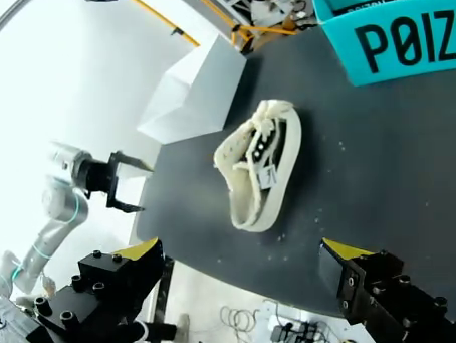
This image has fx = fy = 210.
Operator: Before I do anything, I need to know how wide the shoe at (255,159) is. (Unit: inches)
Robot: ~5.4 inches.
Operator: The shoe at (255,159): how long in inches?
Robot: ~9.4 inches.
Operator: How far is the white box at (188,106) from where the picture was taken in inches?
Robot: ~19.9 inches.
Operator: So how far away from us is the shoe at (255,159) in this picture in inches?
Robot: ~13.1 inches.
